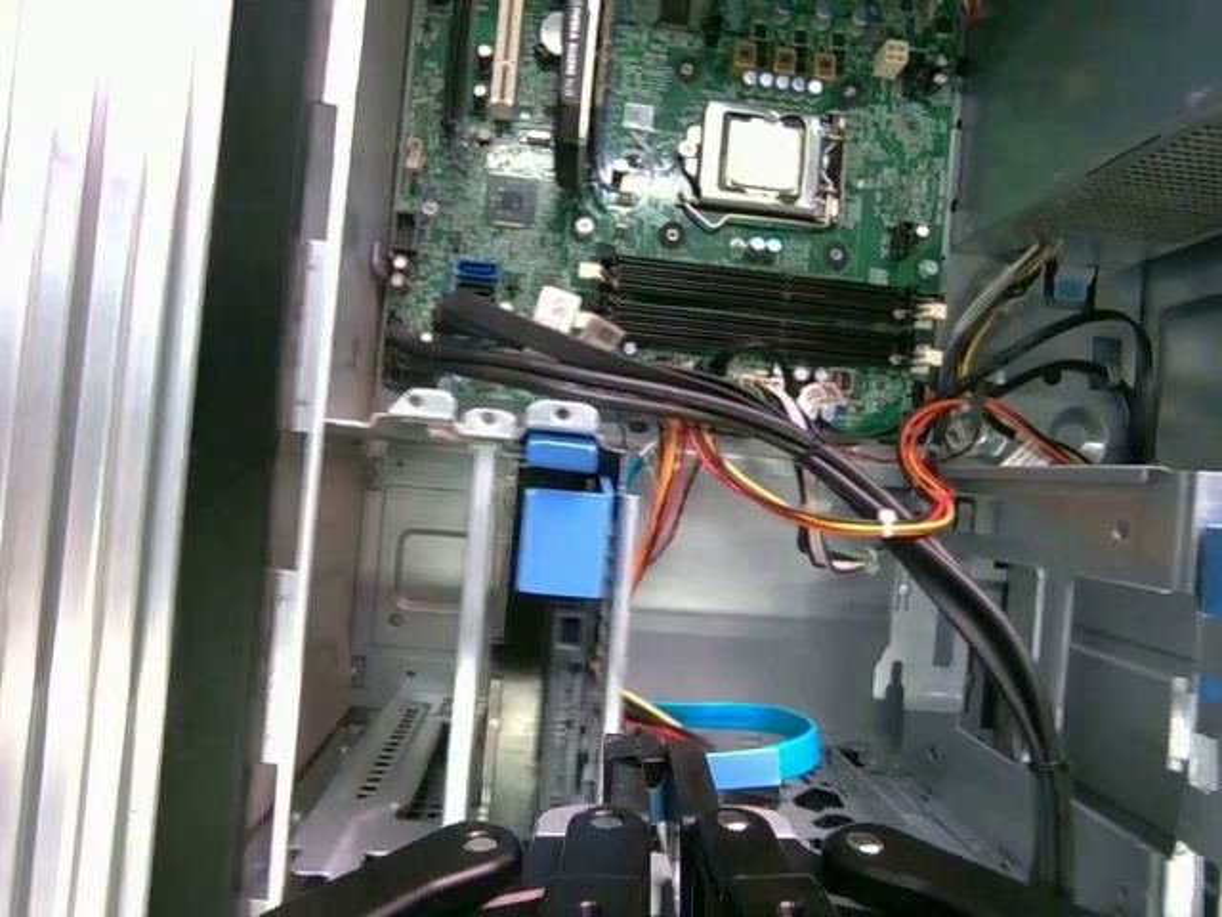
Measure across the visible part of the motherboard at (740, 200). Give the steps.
Physical size ≈ 24.4 cm
Opposite edges: (400, 168), (944, 220)
Size in pixels = √((944 − 400)² + (220 − 168)²) = 546 px
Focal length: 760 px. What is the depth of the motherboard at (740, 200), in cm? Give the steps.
Distance = focal length × physical size / size in pixels = 760 × 24.4 / 546 = 34.0 cm
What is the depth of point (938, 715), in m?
0.314
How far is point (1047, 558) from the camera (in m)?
0.254
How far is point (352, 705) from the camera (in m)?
0.317
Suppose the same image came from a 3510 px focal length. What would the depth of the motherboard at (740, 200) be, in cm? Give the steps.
Distance = focal length × physical size / size in pixels = 3510 × 24.4 / 546 = 156.9 cm
